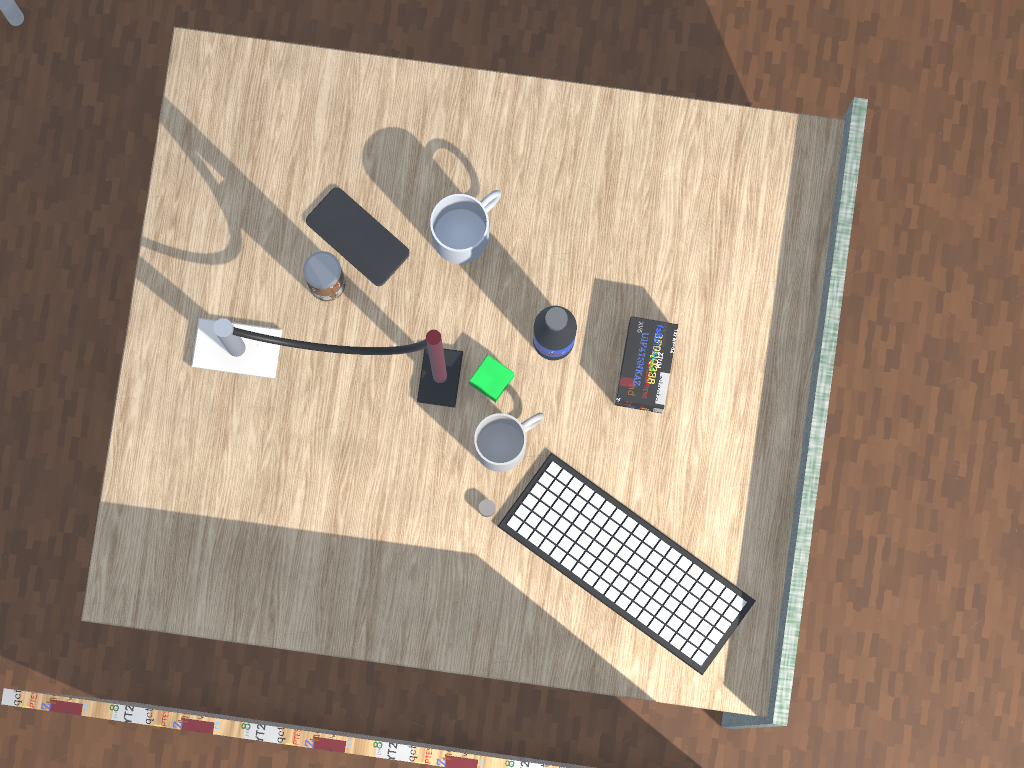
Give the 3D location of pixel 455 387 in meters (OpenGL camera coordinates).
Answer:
(-0.080, -0.005, -4.455)

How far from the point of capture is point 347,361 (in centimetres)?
447.3

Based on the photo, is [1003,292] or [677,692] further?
[1003,292]

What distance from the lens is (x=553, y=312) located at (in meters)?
4.249

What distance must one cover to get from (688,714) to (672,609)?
93.5 cm

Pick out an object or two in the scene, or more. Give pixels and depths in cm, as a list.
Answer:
- keyboard (626, 563): 442.8 cm
- bottle (554, 332): 428.4 cm

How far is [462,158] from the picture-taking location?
4507mm

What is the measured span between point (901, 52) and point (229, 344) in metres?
1.640

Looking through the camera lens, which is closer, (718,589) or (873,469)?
(718,589)

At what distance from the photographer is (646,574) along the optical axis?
442.3cm

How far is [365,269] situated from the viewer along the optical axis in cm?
448.0

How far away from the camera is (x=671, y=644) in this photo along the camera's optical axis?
4.415 m

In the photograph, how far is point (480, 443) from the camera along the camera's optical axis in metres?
4.457

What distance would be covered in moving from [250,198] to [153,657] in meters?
1.128

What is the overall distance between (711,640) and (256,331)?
0.781 metres

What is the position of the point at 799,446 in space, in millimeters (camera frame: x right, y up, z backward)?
(410, -89, -4462)

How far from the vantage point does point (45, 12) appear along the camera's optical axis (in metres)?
5.452
